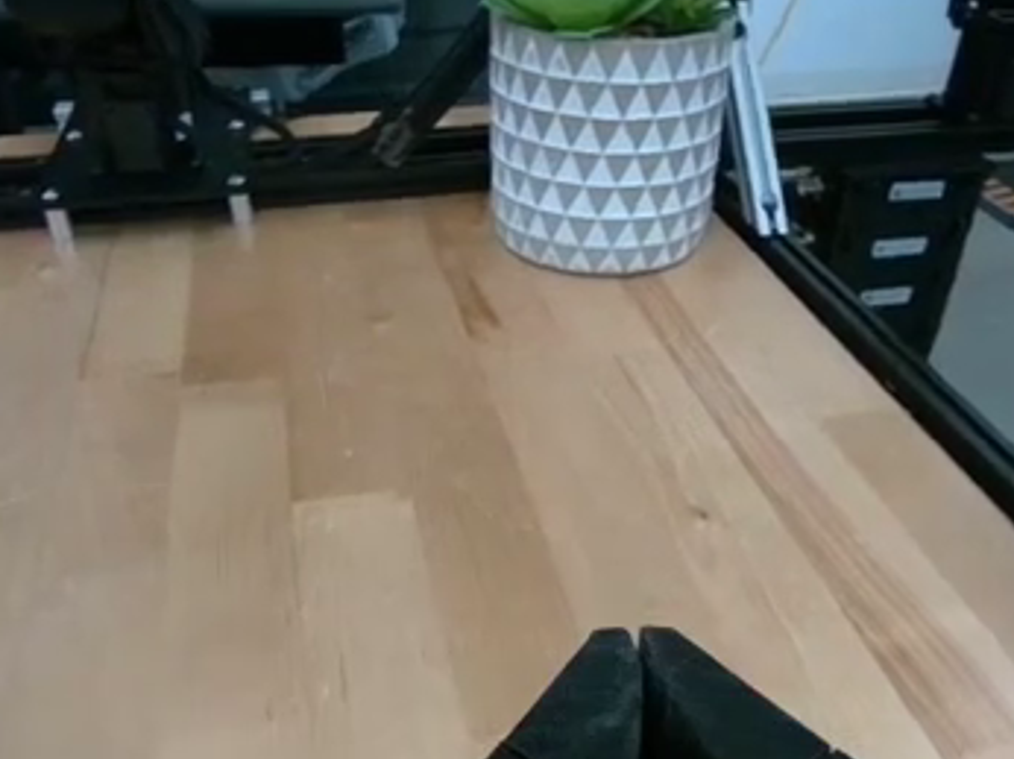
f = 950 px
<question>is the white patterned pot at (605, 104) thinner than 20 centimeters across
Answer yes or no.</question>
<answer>yes</answer>
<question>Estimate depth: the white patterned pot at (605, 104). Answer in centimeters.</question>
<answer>47.2 centimeters</answer>
